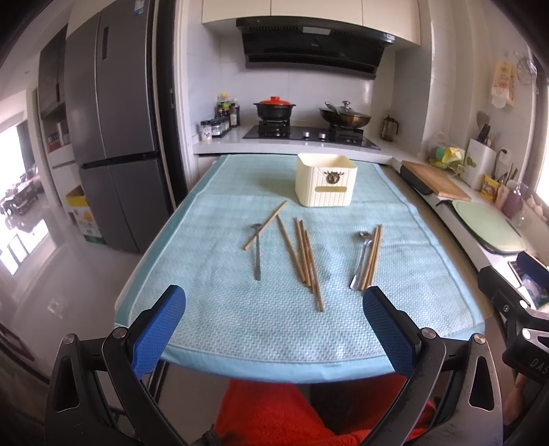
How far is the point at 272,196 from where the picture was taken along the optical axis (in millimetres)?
670

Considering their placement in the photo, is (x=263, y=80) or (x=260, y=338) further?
(x=263, y=80)

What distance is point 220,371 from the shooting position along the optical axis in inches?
10.64

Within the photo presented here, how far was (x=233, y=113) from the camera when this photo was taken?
1.303 metres

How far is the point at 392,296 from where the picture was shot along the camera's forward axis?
360 mm

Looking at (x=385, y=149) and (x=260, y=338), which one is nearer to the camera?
(x=260, y=338)

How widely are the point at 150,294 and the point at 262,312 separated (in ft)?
0.735

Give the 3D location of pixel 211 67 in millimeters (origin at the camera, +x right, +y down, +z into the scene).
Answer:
(-395, -1020, 1026)

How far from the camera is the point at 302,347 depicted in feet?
0.953

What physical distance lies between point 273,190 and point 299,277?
0.375m

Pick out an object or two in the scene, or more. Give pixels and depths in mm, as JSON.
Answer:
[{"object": "table", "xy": [446, 302], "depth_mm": 329}, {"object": "single chopstick", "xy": [265, 225], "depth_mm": 541}, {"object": "light blue mat", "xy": [213, 323], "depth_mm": 320}, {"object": "red-lidded pot", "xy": [274, 108], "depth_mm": 1073}, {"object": "wok", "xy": [345, 116], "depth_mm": 1010}]

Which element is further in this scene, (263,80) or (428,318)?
(263,80)

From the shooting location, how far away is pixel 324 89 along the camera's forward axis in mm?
1253

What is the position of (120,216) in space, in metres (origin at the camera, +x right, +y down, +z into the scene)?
(-1.103, -0.076, 1.245)

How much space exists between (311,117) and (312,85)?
9.68 inches

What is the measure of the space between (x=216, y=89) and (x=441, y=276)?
155.6 centimetres

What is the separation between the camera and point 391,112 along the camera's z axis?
4.095 ft

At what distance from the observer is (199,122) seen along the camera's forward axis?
3.429ft
